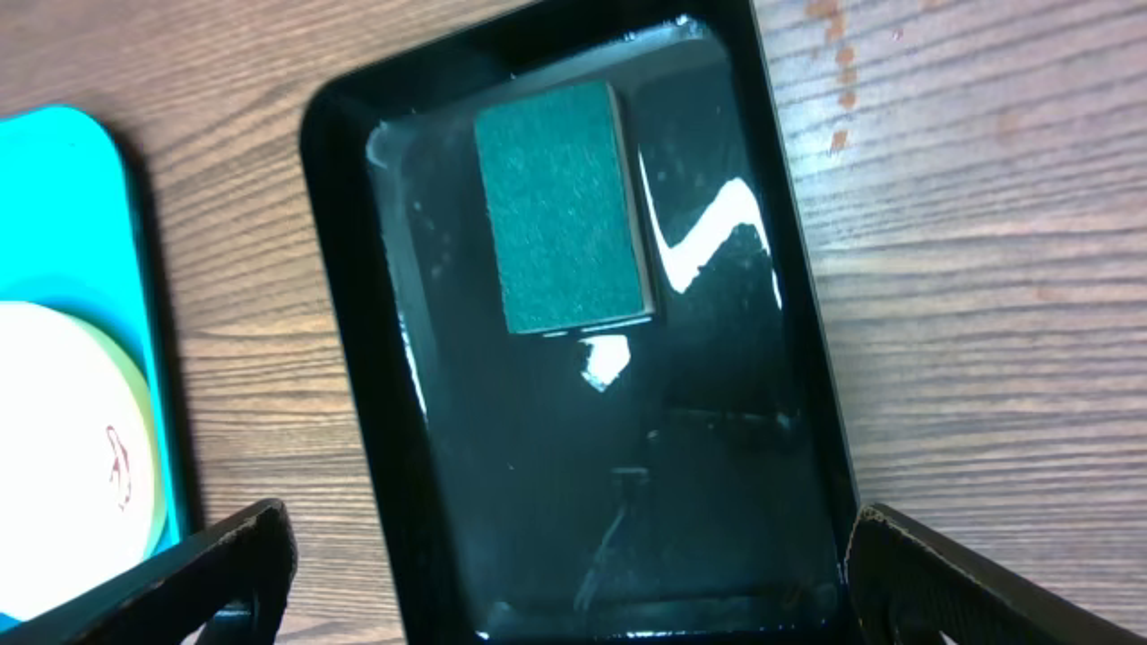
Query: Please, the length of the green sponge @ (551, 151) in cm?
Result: 9.1 cm
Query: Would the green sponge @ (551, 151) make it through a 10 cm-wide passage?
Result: yes
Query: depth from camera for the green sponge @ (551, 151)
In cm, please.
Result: 22.4 cm
